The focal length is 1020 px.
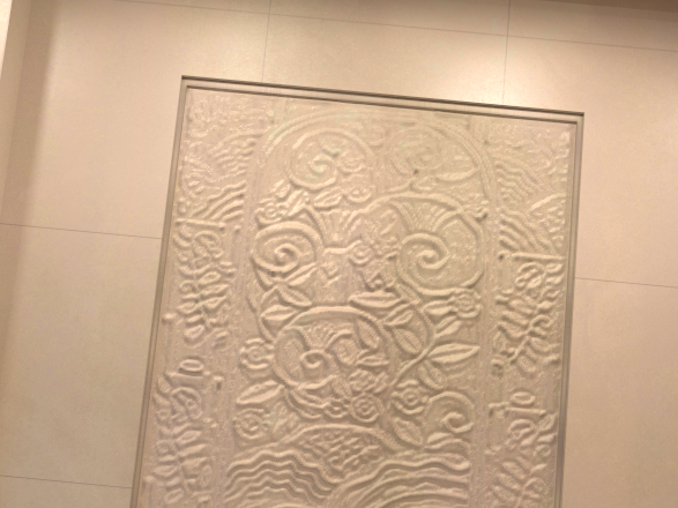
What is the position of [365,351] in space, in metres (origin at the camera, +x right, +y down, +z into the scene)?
(0.07, 0.25, 2.63)

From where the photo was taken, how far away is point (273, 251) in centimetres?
268

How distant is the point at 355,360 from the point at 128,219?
691mm

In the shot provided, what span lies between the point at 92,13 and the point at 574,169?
4.42ft

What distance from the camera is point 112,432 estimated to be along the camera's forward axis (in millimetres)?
2540

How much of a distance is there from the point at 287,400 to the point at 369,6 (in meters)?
1.08

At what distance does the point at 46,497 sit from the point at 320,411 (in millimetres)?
715

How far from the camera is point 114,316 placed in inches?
102

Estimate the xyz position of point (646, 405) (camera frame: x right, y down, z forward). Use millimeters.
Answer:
(776, 385, 2593)

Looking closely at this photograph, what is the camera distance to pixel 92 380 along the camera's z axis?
2564 mm

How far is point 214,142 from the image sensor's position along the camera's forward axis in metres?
2.73

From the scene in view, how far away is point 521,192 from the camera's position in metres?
2.73

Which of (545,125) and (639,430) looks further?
(545,125)

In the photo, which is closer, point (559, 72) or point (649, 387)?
point (649, 387)

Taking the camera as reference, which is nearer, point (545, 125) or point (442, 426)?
point (442, 426)

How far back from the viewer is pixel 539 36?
2.79 m

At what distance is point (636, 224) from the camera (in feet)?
8.83

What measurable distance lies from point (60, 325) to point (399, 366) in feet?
2.86

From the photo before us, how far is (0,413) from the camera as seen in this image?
8.33 feet

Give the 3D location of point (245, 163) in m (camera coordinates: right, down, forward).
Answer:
(-0.25, -0.24, 2.72)

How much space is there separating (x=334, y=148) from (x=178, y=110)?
43cm
